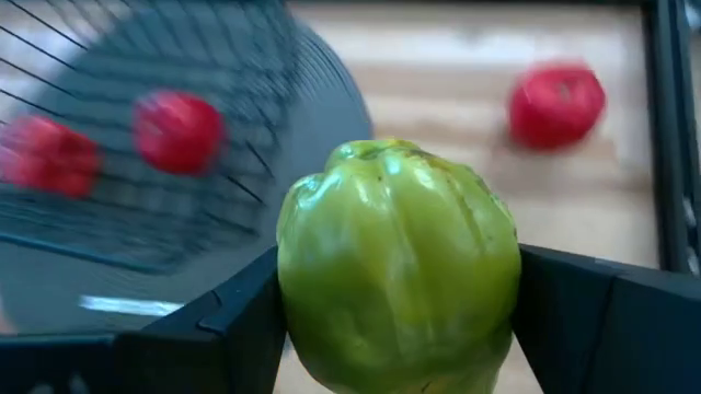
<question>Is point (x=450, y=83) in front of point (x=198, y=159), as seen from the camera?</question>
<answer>No.</answer>
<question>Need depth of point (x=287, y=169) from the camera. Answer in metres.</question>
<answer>0.32</answer>
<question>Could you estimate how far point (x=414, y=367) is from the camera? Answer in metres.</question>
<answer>0.08</answer>
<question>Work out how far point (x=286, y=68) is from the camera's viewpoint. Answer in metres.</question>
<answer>0.34</answer>
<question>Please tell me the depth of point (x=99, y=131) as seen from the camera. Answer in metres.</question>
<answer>0.35</answer>
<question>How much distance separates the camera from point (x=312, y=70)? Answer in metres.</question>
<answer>0.34</answer>
